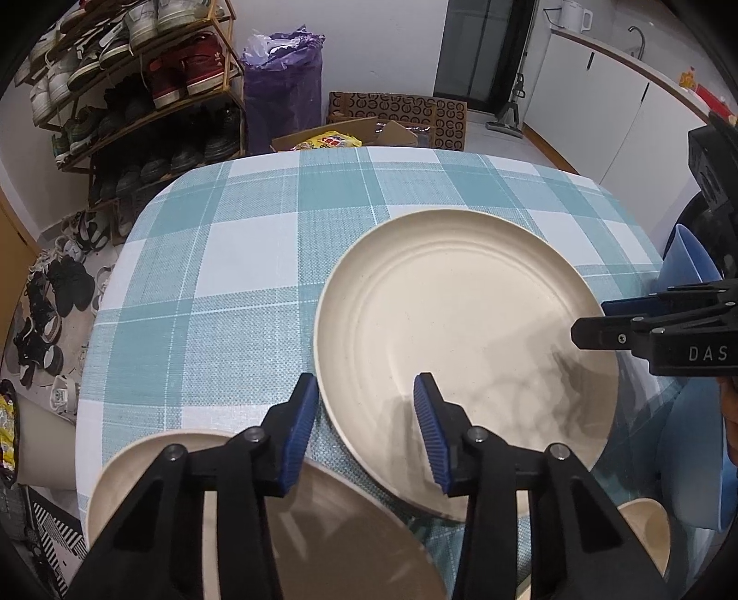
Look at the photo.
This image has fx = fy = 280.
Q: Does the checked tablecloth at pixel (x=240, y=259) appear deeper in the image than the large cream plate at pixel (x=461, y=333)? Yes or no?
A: Yes.
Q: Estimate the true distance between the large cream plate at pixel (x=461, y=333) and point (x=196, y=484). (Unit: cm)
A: Around 15.4cm, point to point.
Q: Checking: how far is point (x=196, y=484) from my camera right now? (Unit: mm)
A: I'd estimate 60mm.
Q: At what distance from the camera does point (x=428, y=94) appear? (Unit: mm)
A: Maybe 786mm.
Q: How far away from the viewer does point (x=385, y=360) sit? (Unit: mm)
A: Close to 151mm.
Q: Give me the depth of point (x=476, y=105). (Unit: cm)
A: Depth: 135.5cm.
